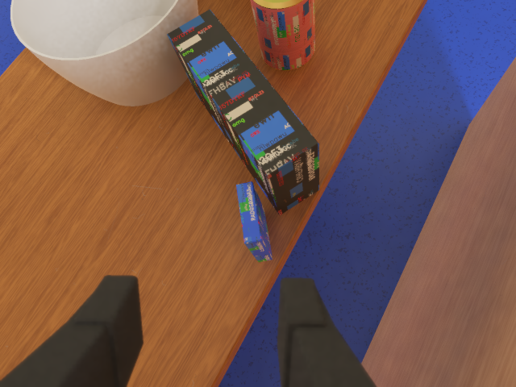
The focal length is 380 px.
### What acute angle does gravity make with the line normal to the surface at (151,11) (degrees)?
67

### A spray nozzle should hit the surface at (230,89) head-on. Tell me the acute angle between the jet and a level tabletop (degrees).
90

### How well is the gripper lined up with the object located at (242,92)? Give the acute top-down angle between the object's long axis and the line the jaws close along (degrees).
58

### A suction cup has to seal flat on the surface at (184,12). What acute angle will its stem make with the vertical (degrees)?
86

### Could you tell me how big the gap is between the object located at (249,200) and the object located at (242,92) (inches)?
0.4

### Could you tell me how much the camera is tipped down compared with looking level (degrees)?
67

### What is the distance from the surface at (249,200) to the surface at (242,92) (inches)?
4.2

